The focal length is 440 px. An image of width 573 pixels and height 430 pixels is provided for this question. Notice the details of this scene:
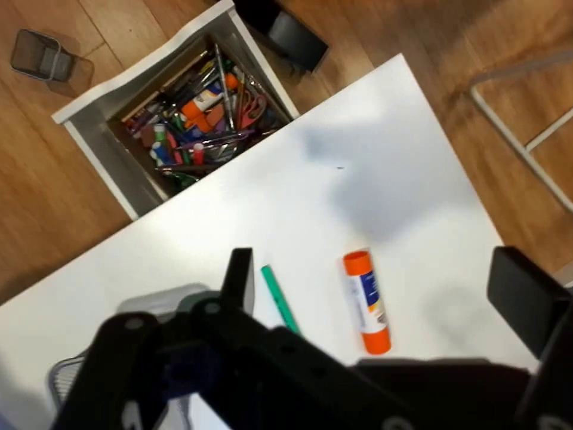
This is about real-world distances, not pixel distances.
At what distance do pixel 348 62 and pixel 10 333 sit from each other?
0.986m

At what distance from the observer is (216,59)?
0.744 m

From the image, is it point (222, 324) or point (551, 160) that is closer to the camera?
point (222, 324)

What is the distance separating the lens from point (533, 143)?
1.173 meters

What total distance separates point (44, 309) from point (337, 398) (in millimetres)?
465

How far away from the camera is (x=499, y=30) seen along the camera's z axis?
115.3cm

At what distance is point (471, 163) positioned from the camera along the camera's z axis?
1.202 m

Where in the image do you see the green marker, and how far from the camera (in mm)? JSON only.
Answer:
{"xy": [279, 299], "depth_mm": 448}

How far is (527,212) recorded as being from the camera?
4.021 ft

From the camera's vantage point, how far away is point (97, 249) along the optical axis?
0.450 meters

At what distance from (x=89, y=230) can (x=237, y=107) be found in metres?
0.671

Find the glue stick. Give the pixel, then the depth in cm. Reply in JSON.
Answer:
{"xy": [366, 301], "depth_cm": 42.9}

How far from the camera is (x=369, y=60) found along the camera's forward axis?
1159mm

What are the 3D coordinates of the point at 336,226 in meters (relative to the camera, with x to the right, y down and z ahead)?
(0.051, 0.012, 0.447)

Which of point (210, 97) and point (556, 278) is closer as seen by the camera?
point (210, 97)

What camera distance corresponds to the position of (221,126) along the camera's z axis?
77.4 cm

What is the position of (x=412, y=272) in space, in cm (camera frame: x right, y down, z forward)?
(13.1, 6.0, 45.5)

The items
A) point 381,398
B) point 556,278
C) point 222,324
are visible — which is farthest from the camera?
point 556,278

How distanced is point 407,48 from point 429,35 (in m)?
0.066

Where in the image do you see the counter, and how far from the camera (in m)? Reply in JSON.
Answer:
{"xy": [250, 209], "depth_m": 0.445}
